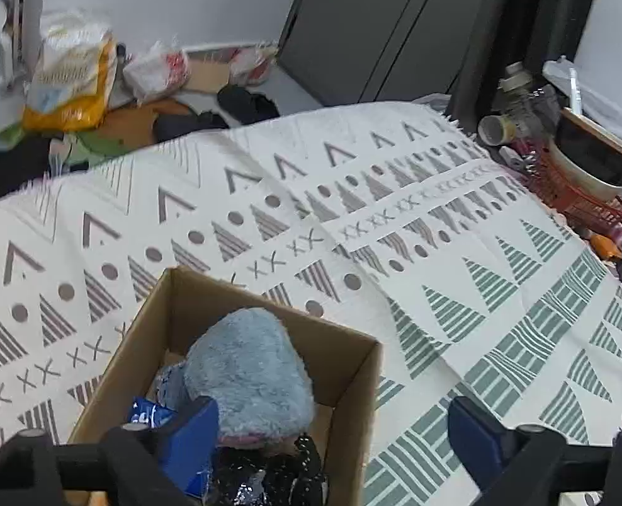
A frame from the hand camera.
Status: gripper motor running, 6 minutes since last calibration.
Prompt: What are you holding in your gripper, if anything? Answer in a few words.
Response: Nothing, the gripper is empty.

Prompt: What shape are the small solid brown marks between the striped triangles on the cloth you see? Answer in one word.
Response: Dots

Prompt: How much is the distance from the blue packet seen at (146, 413) to point (63, 338)? (in cm) Answer in JSON.
Response: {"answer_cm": 11.0}

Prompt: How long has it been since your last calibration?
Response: It has been 6 minutes since my last calibration.

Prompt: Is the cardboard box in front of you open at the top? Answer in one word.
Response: Yes

Prompt: quick q: the blue packet seen at (146, 413) under 10 centimetres from the cam? Answer in JSON.
Response: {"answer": false}

